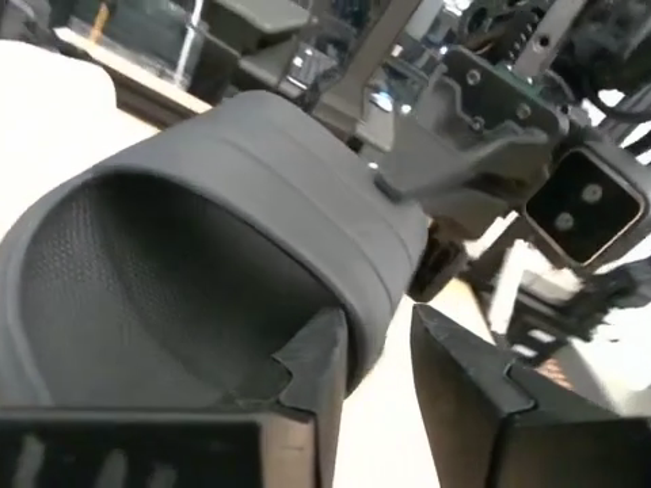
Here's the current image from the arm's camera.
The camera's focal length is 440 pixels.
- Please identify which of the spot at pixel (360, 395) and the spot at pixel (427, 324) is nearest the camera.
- The spot at pixel (427, 324)
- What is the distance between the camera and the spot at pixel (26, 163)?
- 0.340 meters
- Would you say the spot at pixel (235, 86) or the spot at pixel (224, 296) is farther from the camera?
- The spot at pixel (235, 86)
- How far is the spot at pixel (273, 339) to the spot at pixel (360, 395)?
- 0.304 meters
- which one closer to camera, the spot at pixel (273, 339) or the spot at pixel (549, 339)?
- The spot at pixel (273, 339)
